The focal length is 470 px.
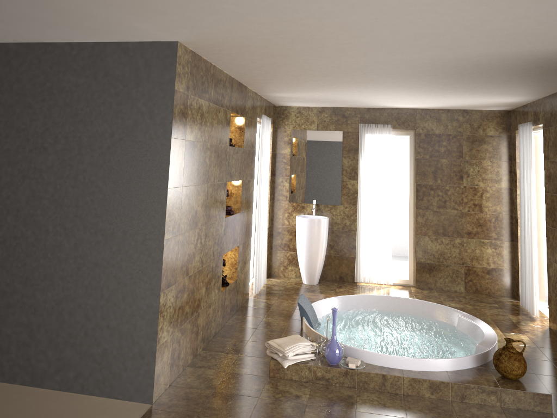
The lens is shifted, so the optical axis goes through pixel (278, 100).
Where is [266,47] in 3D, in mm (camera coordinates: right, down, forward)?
(-89, -403, 3560)

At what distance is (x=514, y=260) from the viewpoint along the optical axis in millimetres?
6296

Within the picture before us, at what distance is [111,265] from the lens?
131 inches

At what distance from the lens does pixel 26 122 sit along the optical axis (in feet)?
11.9

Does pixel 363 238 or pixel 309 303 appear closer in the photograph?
pixel 309 303

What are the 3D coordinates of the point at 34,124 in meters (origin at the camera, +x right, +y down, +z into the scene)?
(-1.87, 0.18, 3.60)

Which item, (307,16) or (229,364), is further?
(229,364)

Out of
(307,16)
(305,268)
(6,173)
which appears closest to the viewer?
(307,16)

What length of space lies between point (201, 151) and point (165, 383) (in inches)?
67.6

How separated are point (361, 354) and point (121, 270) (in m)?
1.97

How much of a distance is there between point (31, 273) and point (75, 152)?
926 millimetres

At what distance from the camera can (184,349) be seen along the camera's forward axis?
3.69 metres

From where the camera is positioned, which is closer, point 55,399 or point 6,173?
point 55,399

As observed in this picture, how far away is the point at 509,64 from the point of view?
12.4 ft

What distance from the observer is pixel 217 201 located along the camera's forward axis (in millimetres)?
4438

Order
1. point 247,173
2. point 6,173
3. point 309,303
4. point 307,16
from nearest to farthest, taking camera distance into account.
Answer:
point 307,16
point 6,173
point 309,303
point 247,173

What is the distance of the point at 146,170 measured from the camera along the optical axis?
338 cm

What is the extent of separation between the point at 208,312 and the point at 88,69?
2.39 m

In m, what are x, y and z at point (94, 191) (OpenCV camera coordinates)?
(-1.34, 0.66, 3.43)

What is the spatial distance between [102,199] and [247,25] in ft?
5.45

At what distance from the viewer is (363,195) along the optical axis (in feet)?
22.1

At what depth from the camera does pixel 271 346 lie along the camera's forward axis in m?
3.71

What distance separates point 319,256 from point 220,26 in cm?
436
